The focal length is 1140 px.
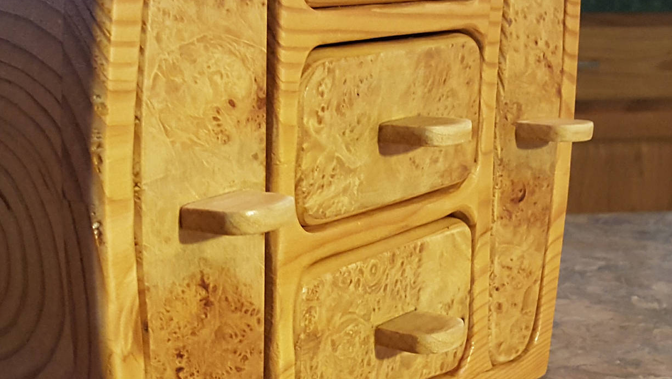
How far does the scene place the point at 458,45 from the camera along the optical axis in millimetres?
657

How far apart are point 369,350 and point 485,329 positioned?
12cm

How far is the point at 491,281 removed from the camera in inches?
28.7

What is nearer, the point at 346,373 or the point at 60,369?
the point at 60,369

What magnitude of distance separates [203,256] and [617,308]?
1.67ft

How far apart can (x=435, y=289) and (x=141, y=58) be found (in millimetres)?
285

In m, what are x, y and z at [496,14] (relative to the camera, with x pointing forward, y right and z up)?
(0.69, 0.10, 0.10)

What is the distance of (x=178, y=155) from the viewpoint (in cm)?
47

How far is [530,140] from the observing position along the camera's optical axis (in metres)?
0.72

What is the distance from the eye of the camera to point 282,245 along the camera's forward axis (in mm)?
545

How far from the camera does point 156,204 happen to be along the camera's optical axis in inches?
18.3

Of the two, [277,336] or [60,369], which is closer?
[60,369]

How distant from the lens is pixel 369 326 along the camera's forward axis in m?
0.62

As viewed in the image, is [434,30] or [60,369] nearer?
[60,369]

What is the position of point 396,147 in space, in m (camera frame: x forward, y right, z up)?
(0.61, 0.03, 0.02)

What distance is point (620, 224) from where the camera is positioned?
118cm

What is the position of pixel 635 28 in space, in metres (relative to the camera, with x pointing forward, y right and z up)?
(2.40, 0.62, 0.33)

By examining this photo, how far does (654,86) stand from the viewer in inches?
96.9

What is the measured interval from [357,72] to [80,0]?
184mm

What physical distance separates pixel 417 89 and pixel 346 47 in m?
0.07

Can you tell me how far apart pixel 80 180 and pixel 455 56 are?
284mm
